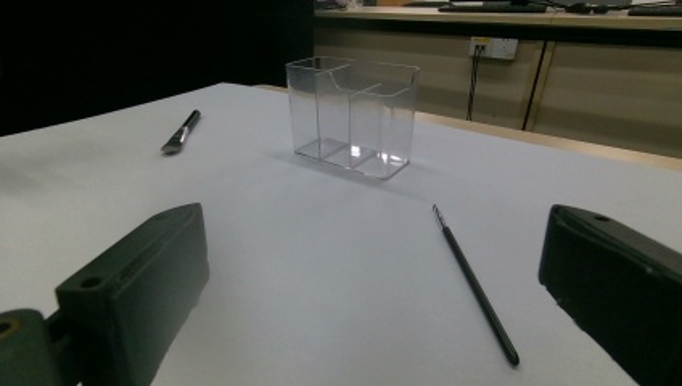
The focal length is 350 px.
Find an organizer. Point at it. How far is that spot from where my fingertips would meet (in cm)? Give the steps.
Where the fingertips would meet: pixel (368, 212), depth ≈ 11.2 cm
Organizer: pixel (351, 95), depth ≈ 32.5 cm
Forward = object depth − fingertip depth = 32.5 − 11.2 = 21.3 cm
Right of the fingertips ≈ 0.1 cm
Down from the fingertips ≈ -9.6 cm
Distance = √(forward² + right² + down²) = √(21.3² + 0.1² + (-9.6)²) = 23.4 cm
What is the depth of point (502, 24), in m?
1.013
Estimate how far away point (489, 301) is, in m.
0.215
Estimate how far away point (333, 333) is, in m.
0.198
